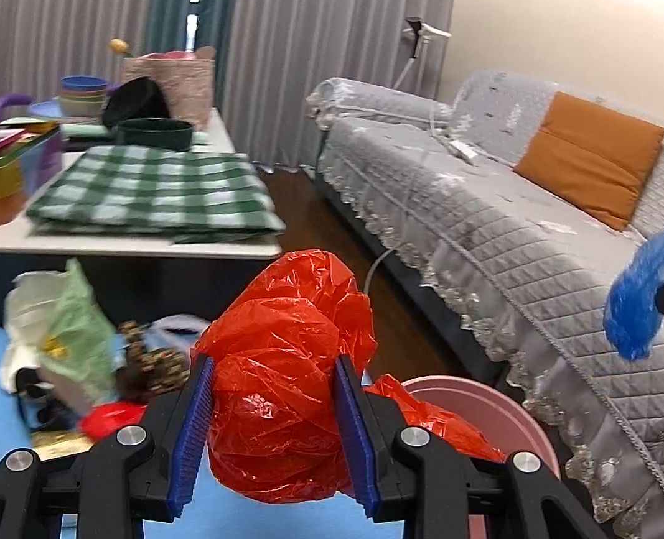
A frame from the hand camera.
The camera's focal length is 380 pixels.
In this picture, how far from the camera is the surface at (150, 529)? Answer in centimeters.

Its depth is about 19.2 centimeters.

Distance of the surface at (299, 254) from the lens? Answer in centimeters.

The depth is 13.3 centimeters.

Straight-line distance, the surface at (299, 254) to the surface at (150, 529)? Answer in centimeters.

I get 21.9 centimeters.

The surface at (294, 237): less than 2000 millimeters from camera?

Yes.

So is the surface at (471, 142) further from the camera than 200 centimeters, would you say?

No.

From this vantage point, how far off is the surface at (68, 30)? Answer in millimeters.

1359 millimeters.

